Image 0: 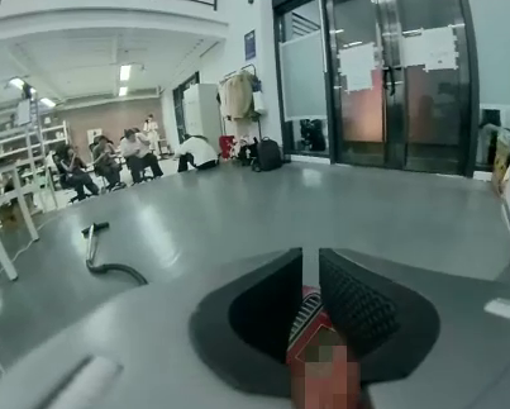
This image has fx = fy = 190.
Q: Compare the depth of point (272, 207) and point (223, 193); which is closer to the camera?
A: point (272, 207)
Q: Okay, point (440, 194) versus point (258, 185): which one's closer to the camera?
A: point (440, 194)
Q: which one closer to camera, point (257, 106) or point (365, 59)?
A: point (365, 59)
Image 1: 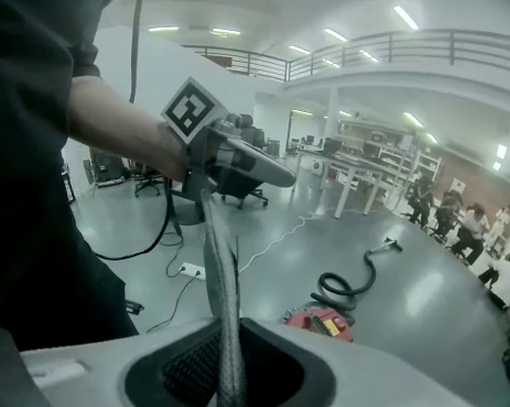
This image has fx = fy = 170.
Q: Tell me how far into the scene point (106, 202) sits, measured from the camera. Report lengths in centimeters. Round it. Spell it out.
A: two hundred seven centimetres
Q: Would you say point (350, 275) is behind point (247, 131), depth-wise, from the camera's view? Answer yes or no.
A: no
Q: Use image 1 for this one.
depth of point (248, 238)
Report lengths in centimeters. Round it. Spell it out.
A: one hundred fifty-six centimetres
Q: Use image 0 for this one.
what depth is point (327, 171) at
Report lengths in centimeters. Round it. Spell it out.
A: two hundred twenty-nine centimetres
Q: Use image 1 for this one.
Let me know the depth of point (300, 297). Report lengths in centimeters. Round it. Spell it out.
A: one hundred one centimetres
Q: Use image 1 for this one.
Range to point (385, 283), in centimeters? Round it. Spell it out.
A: one hundred seventeen centimetres
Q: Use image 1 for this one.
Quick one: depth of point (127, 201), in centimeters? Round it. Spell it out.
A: two hundred fourteen centimetres
